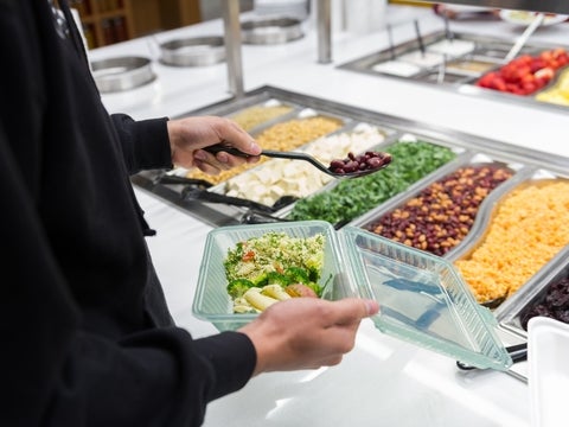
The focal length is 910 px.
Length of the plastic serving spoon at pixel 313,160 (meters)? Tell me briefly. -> Looks like 0.28 meters.
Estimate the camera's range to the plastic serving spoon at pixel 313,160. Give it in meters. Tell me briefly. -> Somewhere near 1.40 meters.
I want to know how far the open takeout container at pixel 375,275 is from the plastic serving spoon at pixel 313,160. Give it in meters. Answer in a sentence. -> That's roughly 0.28 meters.
